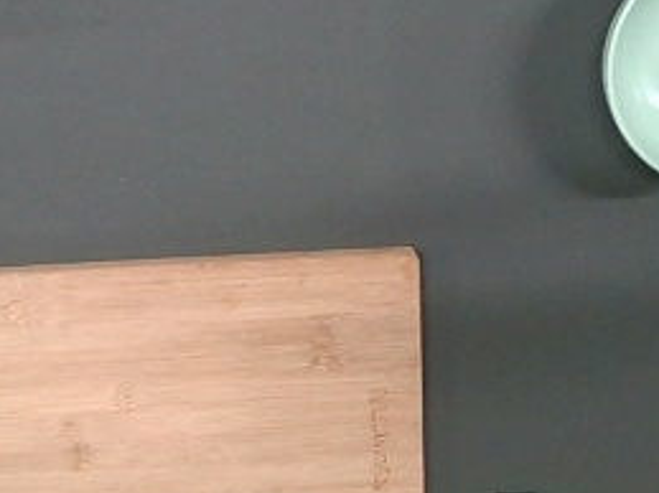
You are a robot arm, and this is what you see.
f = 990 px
Can you tell if point column 629, row 451 is closer to the camera than point column 125, row 36?
Options: Yes | No
No
distance camera point column 133, row 346
Options: 2052 millimeters | 1101 millimeters | 317 millimeters | 591 millimeters
591 millimeters
How far is point column 133, row 346 away from point column 629, row 451?
Options: 158 millimeters | 225 millimeters | 320 millimeters
320 millimeters
Along the viewing direction, how far away is point column 357, row 359?
Options: 603 millimeters | 400 millimeters
603 millimeters
Tell me if point column 385, row 74 is beyond 400 millimeters from the camera.
Options: No | Yes
Yes
depth of point column 591, row 461
Options: 646 millimeters | 317 millimeters | 156 millimeters
646 millimeters
